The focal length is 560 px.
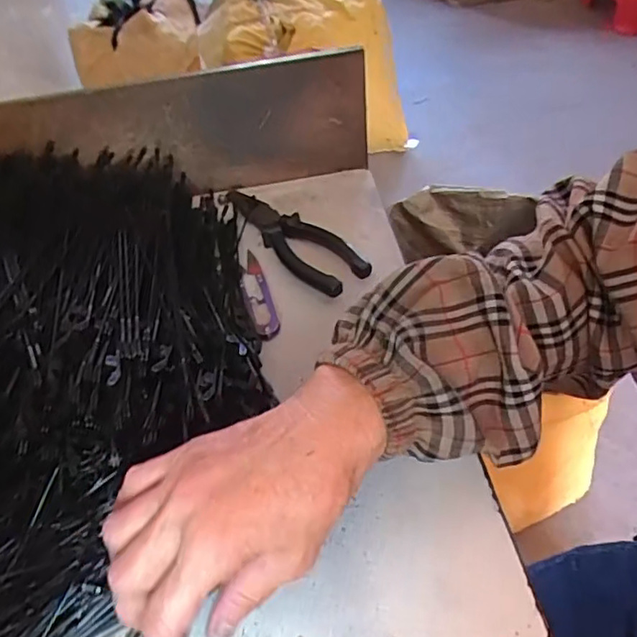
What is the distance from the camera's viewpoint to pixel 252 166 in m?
0.54

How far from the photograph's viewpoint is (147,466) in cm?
28.9

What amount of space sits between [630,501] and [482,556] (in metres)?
0.95

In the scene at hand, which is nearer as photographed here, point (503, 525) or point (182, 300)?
point (503, 525)

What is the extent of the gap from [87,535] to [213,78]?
1.191 feet

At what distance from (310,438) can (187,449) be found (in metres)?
0.07

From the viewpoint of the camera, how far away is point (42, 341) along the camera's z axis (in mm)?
348

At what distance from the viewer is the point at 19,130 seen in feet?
1.61

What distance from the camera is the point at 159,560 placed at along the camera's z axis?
253mm

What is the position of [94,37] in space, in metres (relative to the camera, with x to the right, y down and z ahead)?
(-0.518, -0.651, 1.301)

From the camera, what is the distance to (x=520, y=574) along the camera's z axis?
0.29 meters

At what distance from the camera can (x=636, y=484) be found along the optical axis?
1071 millimetres

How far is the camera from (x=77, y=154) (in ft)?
1.66

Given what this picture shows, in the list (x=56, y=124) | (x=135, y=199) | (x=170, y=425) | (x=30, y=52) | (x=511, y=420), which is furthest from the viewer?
(x=30, y=52)

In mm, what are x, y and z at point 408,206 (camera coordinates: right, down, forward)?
(124, -155, 781)

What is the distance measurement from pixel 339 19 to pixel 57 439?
1856 mm

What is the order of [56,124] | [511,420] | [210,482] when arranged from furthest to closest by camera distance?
[56,124], [511,420], [210,482]

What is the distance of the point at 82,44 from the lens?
4.279 feet

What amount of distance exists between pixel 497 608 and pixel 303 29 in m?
1.34

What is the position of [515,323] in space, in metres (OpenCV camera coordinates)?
(0.099, 0.003, 0.282)

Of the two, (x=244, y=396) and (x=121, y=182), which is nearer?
(x=244, y=396)

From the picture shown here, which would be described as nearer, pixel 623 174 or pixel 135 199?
pixel 623 174

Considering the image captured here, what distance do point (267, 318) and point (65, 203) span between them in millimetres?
194
